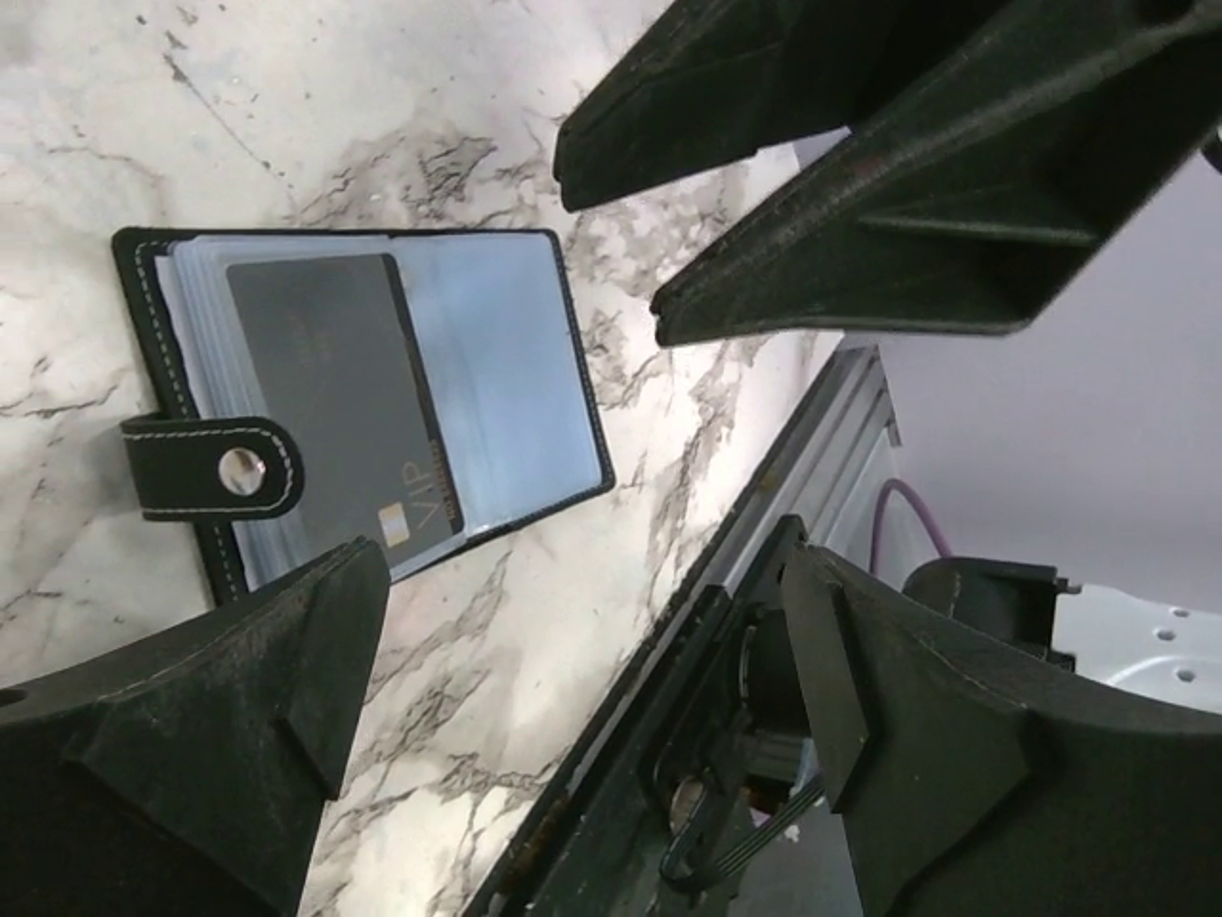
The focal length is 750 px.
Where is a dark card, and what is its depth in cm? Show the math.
Position in the image: (333, 344)
Edge pixels: (308, 261), (393, 564)
Span in the image = √((393 - 308)² + (564 - 261)²) = 315 px
True span ≈ 8.4 cm
Distance from the camera = focal length · true span / span in the image = 750 · 8.4 / 315 = 20.0 cm
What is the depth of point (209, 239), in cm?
17.6
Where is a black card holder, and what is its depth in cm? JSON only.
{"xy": [180, 449], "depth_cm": 15.6}
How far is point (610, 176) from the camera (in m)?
0.150
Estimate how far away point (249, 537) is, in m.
0.183
